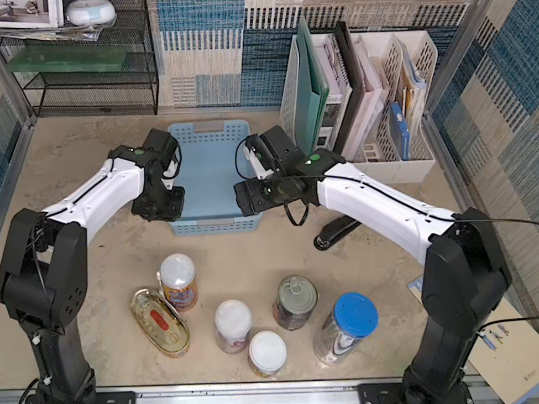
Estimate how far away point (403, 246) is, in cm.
53.2
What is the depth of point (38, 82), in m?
1.178
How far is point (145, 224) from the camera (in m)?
1.000
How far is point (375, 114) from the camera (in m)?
0.947
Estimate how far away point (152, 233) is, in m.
0.979
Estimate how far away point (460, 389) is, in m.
0.768
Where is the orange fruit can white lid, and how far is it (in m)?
(268, 349), 0.759 m
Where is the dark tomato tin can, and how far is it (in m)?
(297, 297), 0.784 m
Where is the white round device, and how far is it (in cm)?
(83, 11), 88.4 cm
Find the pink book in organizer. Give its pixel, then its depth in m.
(365, 130), 0.993 m
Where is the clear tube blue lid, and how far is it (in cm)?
(354, 316), 66.2 cm
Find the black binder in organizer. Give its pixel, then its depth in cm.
(344, 36), 93.9 cm
